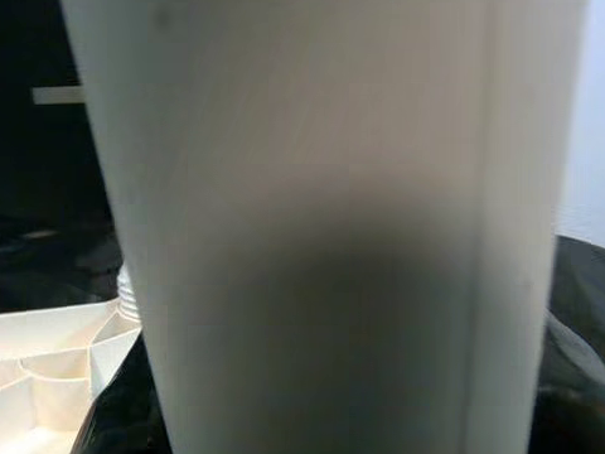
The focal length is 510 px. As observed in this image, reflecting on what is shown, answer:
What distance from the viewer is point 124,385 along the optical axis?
6.2 centimetres

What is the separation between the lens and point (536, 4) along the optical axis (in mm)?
48

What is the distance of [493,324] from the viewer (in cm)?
5.8

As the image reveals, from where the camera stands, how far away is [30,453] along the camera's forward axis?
224mm

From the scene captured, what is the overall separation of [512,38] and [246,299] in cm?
3.5

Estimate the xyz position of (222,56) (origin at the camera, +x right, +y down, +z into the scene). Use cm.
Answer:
(-0.7, -1.5, 4.4)

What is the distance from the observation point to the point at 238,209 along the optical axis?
4.8 cm

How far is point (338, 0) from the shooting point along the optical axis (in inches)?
1.66

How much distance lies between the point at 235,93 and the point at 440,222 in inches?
0.91

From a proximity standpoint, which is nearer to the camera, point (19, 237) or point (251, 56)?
point (251, 56)

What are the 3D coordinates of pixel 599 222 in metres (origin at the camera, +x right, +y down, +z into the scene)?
(0.286, -0.004, 0.513)

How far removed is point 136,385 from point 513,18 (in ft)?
0.186

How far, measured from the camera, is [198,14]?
4.3 cm

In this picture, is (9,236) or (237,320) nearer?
(237,320)

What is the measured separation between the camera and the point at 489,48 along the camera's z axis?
1.83 inches

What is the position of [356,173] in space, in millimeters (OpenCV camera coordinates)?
(5, -5, 47)

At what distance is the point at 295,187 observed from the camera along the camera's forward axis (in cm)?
4.7

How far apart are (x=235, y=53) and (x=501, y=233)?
32 millimetres
